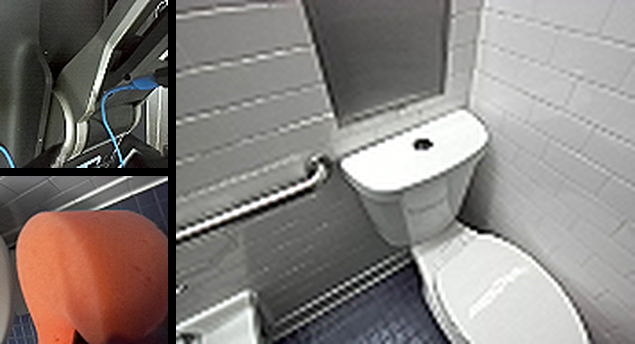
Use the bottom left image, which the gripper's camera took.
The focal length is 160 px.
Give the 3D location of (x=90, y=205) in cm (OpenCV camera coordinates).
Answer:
(1.9, -17.8, 51.6)

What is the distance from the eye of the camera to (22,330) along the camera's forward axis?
666mm

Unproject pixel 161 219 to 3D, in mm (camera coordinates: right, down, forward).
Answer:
(228, -119, 491)

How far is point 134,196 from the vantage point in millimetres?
506

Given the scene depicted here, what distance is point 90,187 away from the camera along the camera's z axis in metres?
0.44

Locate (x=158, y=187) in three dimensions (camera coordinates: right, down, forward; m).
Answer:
(0.216, -0.213, 0.488)

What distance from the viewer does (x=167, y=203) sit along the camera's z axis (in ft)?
1.61

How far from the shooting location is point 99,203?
519mm

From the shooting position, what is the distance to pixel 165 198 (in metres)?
0.49

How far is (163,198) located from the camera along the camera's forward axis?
48.9 cm

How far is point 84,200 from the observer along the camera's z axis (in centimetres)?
48.6

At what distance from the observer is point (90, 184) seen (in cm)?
42.5

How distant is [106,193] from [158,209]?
0.540 ft
